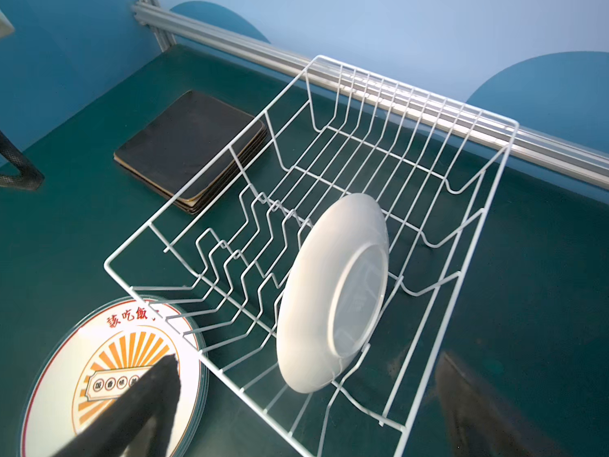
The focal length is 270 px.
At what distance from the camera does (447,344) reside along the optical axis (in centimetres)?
35.9

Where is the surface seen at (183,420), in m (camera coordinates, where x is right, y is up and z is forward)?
(-0.138, -0.203, 0.320)

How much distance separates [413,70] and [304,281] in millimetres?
416

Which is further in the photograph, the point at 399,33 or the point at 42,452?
the point at 399,33

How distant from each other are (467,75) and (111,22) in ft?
2.556

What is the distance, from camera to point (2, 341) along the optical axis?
0.388 m

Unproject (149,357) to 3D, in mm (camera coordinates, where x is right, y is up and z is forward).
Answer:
(-200, -154, 358)

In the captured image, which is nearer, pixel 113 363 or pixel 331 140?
pixel 113 363

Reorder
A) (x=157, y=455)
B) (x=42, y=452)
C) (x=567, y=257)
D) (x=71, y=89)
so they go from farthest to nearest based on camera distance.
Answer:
1. (x=71, y=89)
2. (x=567, y=257)
3. (x=42, y=452)
4. (x=157, y=455)

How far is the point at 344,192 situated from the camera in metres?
0.454

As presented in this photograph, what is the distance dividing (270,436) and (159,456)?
283mm

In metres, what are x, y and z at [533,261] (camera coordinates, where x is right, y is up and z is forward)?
(0.331, -0.043, 0.402)

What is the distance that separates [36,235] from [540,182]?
0.863 meters

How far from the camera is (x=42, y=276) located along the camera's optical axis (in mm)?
429

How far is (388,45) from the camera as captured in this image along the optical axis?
454 millimetres

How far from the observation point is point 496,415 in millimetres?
71

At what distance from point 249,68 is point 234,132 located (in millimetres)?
249

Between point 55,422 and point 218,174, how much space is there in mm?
358

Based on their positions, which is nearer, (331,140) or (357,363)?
(357,363)

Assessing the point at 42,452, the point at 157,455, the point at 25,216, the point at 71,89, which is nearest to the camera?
the point at 157,455

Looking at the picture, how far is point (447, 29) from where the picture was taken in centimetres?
39.1

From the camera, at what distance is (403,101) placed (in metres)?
0.448

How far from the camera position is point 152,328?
371mm
